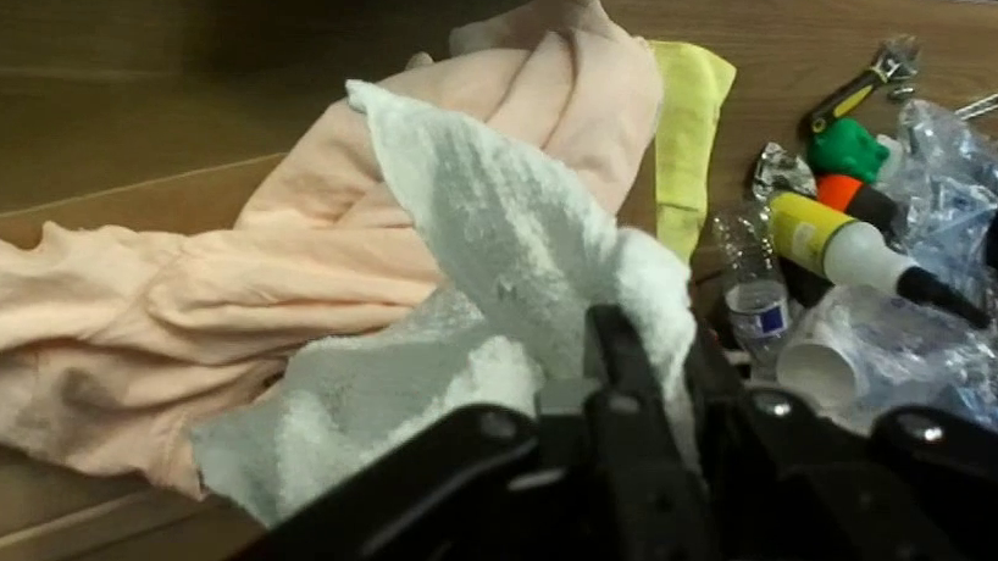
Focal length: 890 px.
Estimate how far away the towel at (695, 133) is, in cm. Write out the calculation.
Real size ~ 19.5 cm
Endpoints: (693, 44), (699, 234)
Size in the image = sqrt((699 - 693)**2 + (234 - 44)**2) = 190 px
Distance = focal length * real size / size in the image = 890 * 19.5 / 190 = 91.3 cm
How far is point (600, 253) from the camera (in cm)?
16.7
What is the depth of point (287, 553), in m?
0.096
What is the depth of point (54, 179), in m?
0.469
